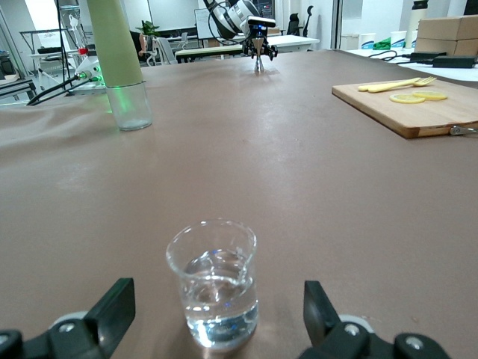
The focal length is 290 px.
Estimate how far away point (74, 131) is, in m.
0.586
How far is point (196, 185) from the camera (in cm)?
34.0
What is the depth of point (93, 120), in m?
0.648
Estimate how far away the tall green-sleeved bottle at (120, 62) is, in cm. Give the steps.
True size ≈ 6.6 cm
Endpoints: (101, 67), (137, 58)
Apparent size = √((137 - 101)² + (67 - 58)²) = 37 px
Depth = focal length · true size / apparent size = 290 · 6.6 / 37 = 51.7 cm
